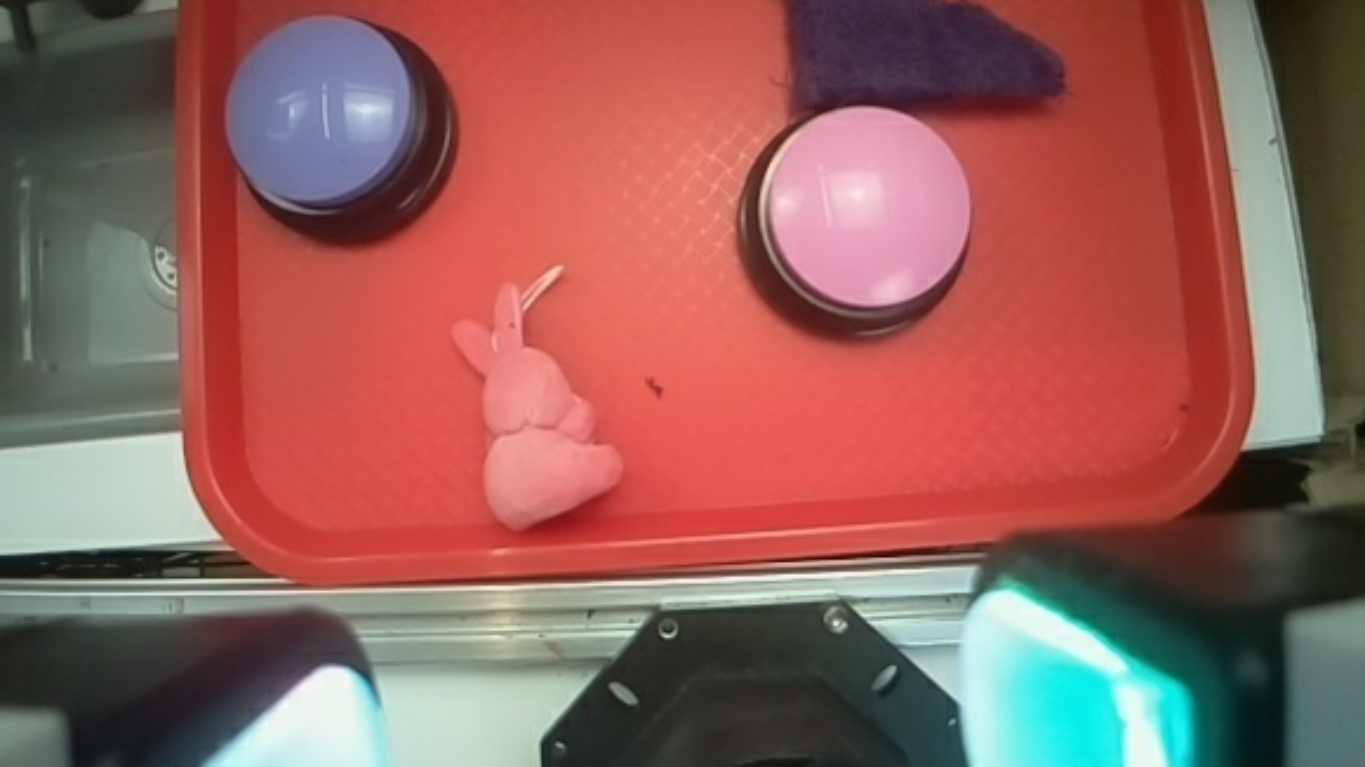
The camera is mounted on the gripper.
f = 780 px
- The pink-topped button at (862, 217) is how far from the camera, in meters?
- Looks like 0.297 meters.
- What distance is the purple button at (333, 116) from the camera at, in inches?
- Depth: 11.9 inches.
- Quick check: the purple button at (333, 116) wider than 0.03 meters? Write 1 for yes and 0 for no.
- 1
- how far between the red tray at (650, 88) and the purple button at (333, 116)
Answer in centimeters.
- About 13.0 centimeters.
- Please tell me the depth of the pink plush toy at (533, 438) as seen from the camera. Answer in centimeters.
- Close to 29.4 centimeters.
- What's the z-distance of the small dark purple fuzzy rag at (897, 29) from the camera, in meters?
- It's 0.324 meters away.
